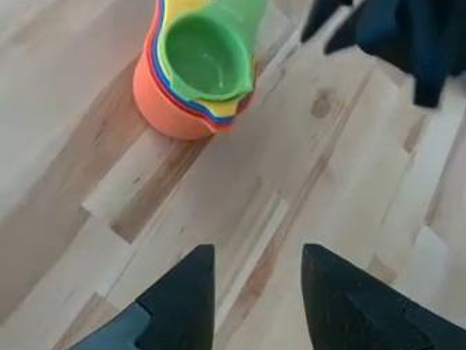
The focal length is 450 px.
(1) gripper axis vs the small green plastic measuring cup at (207, 40): inside 4 cm?
Solution: no
(2) How far must you still advance to be level with the small green plastic measuring cup at (207, 40), in cm? Leave out the unit.
Solution: 24.1
